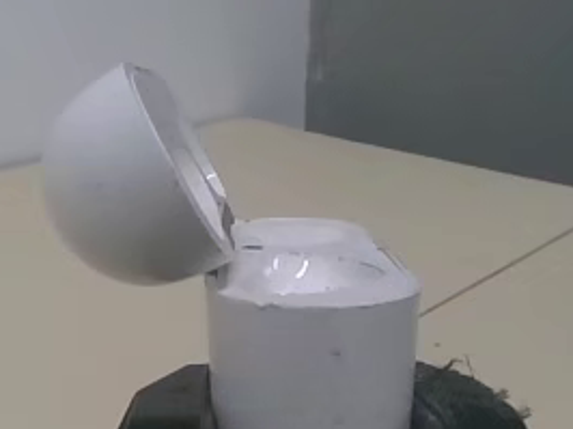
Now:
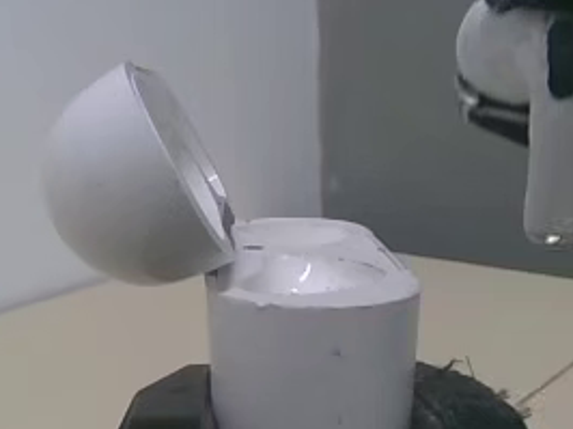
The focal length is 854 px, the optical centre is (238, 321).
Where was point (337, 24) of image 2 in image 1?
out of view
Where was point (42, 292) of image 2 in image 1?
[22, 155]
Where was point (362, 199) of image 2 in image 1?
[344, 92]
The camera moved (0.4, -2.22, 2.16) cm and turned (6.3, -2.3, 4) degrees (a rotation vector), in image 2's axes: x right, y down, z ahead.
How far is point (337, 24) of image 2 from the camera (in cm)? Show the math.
Same point in image 1: out of view, so can't triangulate
Depth by eye ≈ 81.7 cm
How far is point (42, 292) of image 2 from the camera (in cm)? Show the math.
Same point in image 1: (22, 155)
Lens distortion: small
Without the rotation = (22, 155) rotated by (-6.3, 2.3, -4) degrees = (53, 266)
Shift in y = 266 - 292 = -26 px
Pixels from centre = 266 - 321 = -55 px
Depth = (focal length × move down - pixels from centre × move ahead) / shift = (854 × (-2.22) - (-55) × 2.16) / (-26) = (-1895.88 - (-118.8)) / (-26) = -1777.08 / (-26) = 68.3 cm
